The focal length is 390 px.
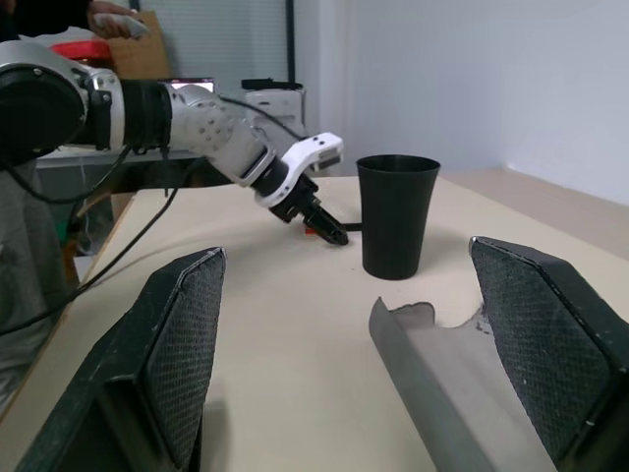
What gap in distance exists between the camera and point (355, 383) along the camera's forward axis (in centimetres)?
26.1

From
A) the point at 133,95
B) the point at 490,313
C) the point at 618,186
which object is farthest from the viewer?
the point at 618,186

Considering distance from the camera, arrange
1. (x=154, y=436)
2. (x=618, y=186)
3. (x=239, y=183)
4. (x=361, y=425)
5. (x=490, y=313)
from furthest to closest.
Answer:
(x=618, y=186) > (x=239, y=183) > (x=361, y=425) > (x=490, y=313) > (x=154, y=436)

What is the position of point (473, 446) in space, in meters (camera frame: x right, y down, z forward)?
(0.079, 0.102, 0.183)

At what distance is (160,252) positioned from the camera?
17.87 inches

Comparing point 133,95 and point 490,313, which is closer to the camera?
point 490,313

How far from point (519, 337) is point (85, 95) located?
32.9 cm

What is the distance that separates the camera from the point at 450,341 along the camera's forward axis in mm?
294

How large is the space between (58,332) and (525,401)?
35.2 cm

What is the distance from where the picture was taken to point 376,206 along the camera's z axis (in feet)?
1.222

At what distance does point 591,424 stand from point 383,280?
331 mm

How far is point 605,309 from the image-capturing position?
0.211 feet

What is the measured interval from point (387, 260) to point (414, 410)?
0.179 metres

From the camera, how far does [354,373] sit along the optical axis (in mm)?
269

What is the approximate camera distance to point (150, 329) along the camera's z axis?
0.202 feet

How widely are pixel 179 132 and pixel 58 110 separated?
0.099 meters

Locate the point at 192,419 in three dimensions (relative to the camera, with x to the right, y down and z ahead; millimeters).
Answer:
(-22, 35, 73)

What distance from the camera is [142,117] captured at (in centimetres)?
33.0

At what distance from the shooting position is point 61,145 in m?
0.289

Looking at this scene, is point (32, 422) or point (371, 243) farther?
point (371, 243)

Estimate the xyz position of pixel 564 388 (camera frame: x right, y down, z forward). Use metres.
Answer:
(0.045, 0.027, 0.066)
